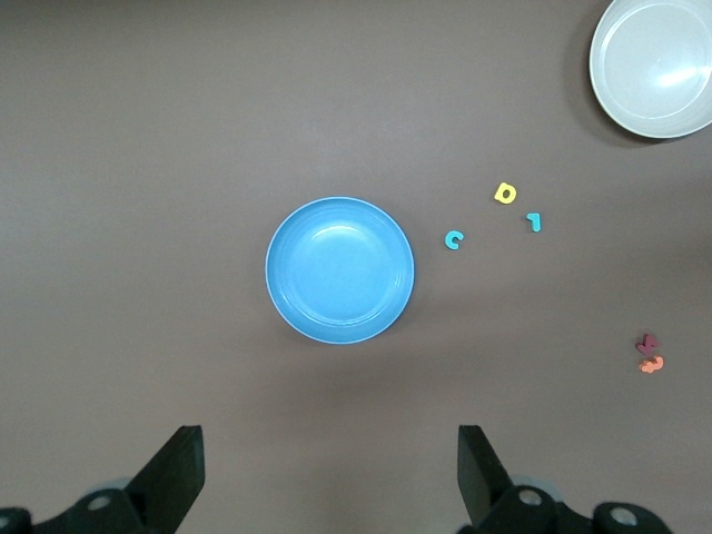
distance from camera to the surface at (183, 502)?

133 millimetres.

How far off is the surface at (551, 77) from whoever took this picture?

559 millimetres.

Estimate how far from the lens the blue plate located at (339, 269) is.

591 millimetres.

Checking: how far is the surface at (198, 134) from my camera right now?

576 millimetres.

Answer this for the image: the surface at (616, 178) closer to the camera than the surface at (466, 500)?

Nope.

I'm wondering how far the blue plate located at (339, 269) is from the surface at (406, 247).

97 millimetres.

